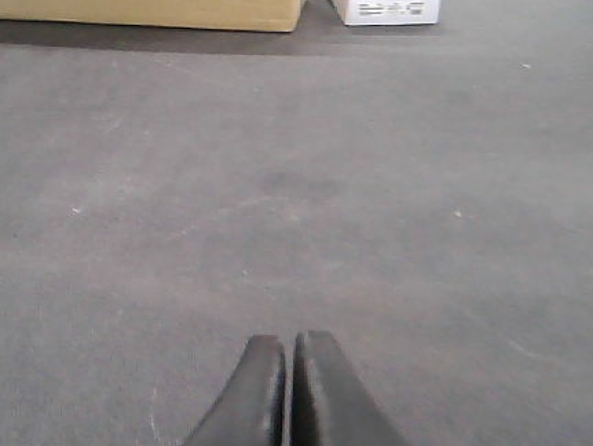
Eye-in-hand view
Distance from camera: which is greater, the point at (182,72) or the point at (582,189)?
The point at (182,72).
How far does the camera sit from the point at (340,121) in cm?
Approximately 67.2 cm.
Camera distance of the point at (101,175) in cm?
Approximately 55.5 cm.
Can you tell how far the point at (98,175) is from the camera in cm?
Approximately 55.5 cm.
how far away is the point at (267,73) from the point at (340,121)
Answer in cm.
Approximately 17.7 cm.
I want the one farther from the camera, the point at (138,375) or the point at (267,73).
The point at (267,73).
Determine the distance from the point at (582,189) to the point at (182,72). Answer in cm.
Approximately 47.2 cm.
